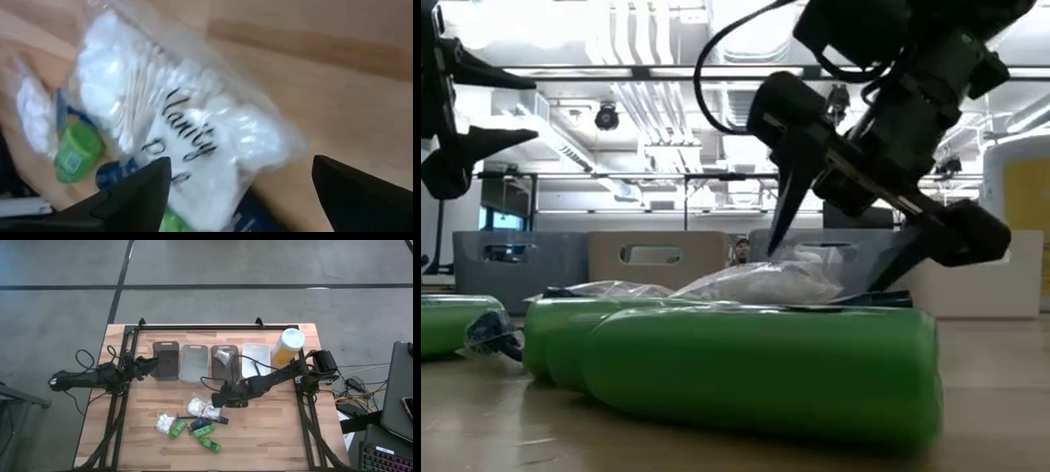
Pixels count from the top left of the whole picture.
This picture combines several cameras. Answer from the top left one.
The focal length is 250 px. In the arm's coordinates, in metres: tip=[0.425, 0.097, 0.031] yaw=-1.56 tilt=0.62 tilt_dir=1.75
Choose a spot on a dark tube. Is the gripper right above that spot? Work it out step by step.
Dark tube: pixel (264, 229)
Going straight down, the gripper lands at: (262, 156)
Gap right in the picture ≈ 0.004 m
Gap up in the picture ≈ -0.048 m
Picture right, in the arm's axes = (cos(yaw), sin(yaw)) = (cos(-1.56), sin(-1.56)) = (0.011, -1.000)
Picture up, in the arm's axes = (-sin(yaw), cos(yaw)) = (1.000, 0.011)
Move = gap right × picture right + gap up × picture up = 0.004 × (0.011, -1.000) + (-0.048) × (1.000, 0.011) = (-0.048, -0.005) m
New position = tip + move = (0.425, 0.097) + (-0.048, -0.005) = (0.377, 0.092) m
Distance to move = √((-0.048)² + (-0.005)²) = 0.048 m
Lined up (within 0.02 m)? 0.048 ≥ 0.02, so no
